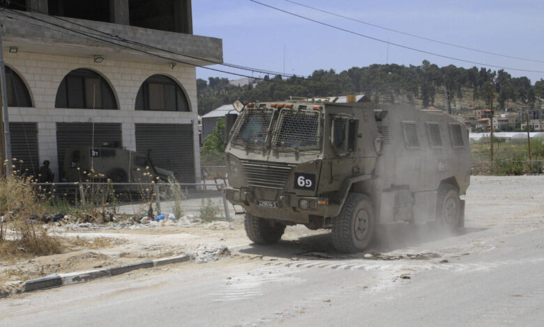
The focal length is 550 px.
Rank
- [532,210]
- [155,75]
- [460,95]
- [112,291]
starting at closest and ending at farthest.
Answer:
[112,291] → [532,210] → [155,75] → [460,95]

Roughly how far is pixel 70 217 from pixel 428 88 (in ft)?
55.9

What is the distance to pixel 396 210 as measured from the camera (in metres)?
10.6

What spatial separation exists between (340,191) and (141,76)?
17324 mm

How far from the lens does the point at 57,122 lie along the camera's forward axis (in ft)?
70.8

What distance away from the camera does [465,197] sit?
68.2 ft

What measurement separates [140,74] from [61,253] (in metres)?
15.9

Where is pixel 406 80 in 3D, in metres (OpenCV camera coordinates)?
(5.42, -3.36, 22.16)

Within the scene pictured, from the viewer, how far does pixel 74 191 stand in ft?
48.2

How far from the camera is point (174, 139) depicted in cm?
2614

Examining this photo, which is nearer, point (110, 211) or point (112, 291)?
point (112, 291)

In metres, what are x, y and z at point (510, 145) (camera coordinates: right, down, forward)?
(26.69, -2.07, 61.50)

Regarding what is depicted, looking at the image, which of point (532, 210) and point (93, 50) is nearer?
point (532, 210)

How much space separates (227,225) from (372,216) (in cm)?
448

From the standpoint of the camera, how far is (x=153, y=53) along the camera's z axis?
76.2 feet

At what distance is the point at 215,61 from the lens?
25.5 meters

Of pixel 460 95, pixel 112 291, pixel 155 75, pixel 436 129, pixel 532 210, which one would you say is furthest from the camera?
pixel 460 95

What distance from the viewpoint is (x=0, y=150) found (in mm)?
17188

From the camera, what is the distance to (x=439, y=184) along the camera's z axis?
11930 millimetres

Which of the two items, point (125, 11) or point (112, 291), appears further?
point (125, 11)

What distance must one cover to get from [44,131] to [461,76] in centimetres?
6009

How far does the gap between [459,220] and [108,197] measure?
8719mm

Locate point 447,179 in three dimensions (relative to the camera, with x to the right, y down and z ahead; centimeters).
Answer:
(397, 35, 1241)
